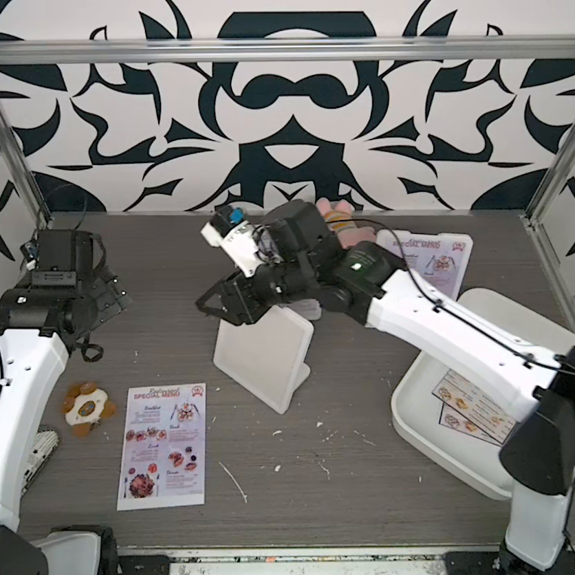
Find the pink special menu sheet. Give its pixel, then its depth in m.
(162, 463), 0.868 m
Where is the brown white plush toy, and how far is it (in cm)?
(86, 404), 89.8 cm
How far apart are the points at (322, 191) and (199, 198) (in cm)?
29.4
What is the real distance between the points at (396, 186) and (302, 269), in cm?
70.1
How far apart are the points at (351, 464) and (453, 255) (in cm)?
40.2
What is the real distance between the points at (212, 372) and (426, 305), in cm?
53.5
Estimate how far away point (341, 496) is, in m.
0.836
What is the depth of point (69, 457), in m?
0.880
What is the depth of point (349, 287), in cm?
55.3
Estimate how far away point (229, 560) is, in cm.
78.5
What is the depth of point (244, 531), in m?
0.800
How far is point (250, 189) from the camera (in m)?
1.222
